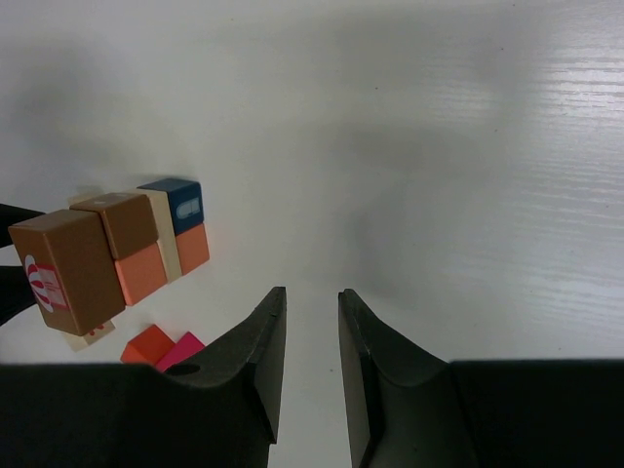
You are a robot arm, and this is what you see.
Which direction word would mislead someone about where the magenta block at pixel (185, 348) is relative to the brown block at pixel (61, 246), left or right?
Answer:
left
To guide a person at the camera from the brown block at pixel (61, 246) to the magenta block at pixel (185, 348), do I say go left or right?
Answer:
right
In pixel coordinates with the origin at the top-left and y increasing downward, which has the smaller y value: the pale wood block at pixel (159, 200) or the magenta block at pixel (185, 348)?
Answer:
the pale wood block
